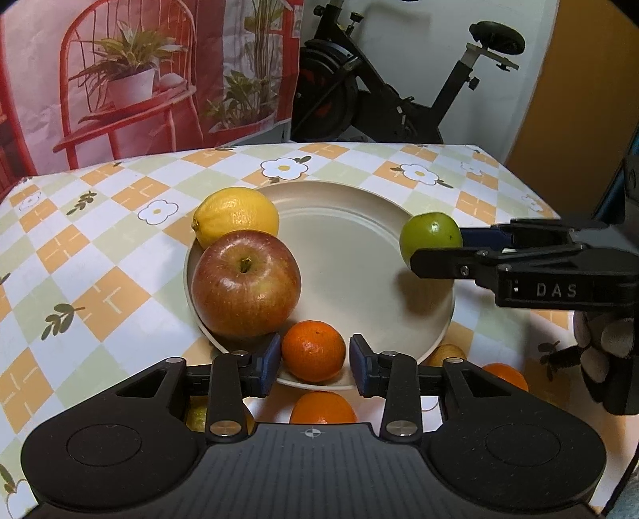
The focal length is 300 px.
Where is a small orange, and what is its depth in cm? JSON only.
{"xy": [314, 350], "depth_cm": 15.4}
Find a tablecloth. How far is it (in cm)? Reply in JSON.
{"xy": [100, 255], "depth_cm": 22.4}
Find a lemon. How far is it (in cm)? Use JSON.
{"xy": [236, 214], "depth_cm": 18.9}
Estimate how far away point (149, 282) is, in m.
0.212
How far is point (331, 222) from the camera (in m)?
0.268
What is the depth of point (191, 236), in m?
0.250
